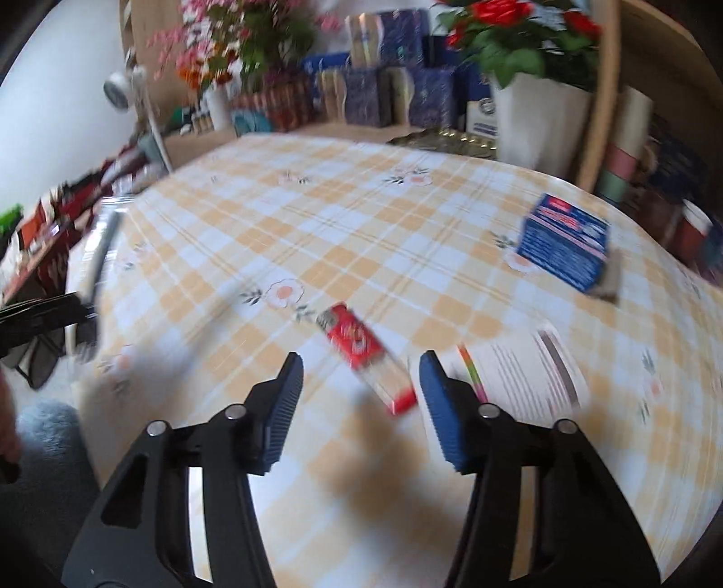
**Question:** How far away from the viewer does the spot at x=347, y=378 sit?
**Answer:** Its depth is about 6.4 in.

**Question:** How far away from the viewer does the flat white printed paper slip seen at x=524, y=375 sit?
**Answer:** Its depth is about 5.5 in.

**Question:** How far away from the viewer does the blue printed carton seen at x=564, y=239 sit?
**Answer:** Its depth is about 7.4 in.

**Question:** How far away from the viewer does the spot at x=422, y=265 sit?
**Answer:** Its depth is about 8.9 in.

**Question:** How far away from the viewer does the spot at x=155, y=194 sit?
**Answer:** Its depth is about 16.6 in.

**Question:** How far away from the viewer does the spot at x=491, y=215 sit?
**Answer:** Its depth is about 10.8 in.

